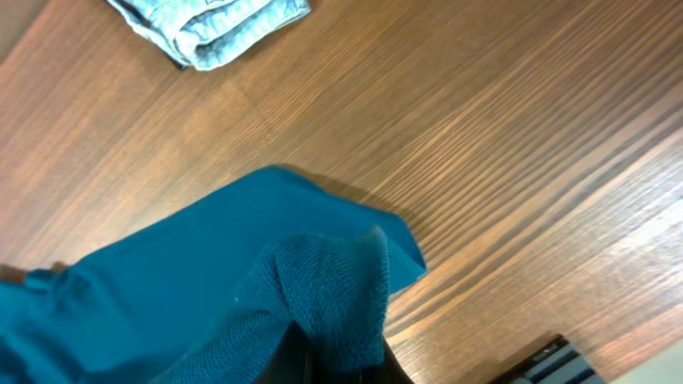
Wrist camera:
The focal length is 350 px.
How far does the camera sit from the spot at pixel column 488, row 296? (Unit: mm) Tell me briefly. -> Somewhere near 351 mm.
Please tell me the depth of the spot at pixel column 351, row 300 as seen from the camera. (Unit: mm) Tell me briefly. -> Around 86 mm.
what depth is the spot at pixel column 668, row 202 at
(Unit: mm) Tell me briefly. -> Estimated at 312 mm.
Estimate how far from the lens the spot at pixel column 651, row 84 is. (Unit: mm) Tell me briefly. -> That's 315 mm.
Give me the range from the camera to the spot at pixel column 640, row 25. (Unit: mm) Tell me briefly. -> The spot at pixel column 640, row 25 sits about 316 mm away.
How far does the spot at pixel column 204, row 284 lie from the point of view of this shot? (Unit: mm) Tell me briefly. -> 426 mm or so.
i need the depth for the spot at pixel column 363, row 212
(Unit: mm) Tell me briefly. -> Roughly 374 mm.
